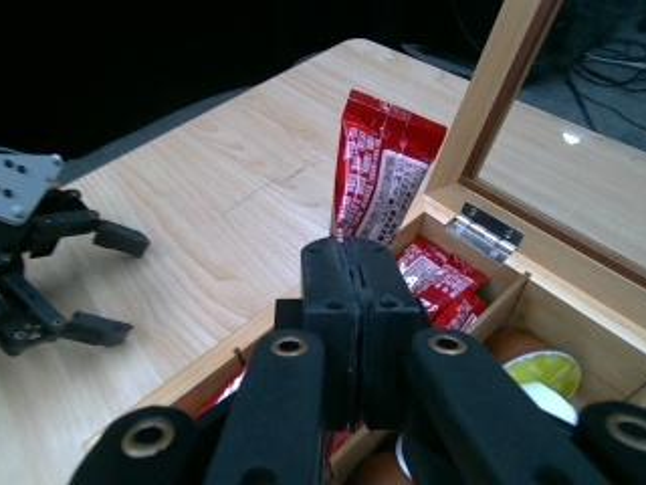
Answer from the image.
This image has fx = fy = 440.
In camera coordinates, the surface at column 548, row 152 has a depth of 401 millimetres.
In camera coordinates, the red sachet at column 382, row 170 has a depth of 129 millimetres.
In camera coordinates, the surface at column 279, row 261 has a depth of 345 millimetres.
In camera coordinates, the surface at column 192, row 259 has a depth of 353 millimetres.
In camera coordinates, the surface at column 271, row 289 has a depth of 328 millimetres.
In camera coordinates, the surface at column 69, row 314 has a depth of 328 millimetres.
